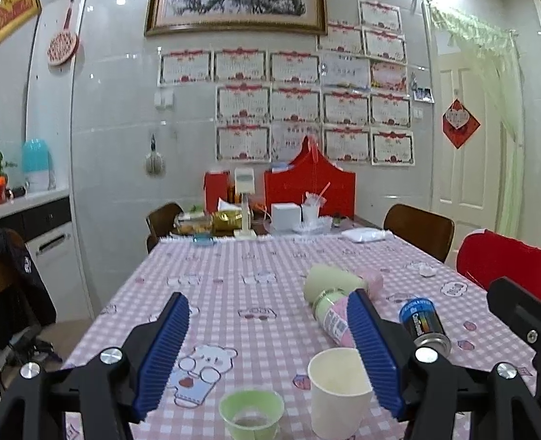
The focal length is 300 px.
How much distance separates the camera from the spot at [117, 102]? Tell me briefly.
It's 1310 millimeters away.

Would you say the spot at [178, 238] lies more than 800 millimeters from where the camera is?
yep

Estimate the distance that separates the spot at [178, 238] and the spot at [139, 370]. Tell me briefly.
I'd say 933 millimeters.

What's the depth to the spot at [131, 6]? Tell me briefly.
About 1192 millimeters.

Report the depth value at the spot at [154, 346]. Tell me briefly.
Estimated at 79 millimeters.

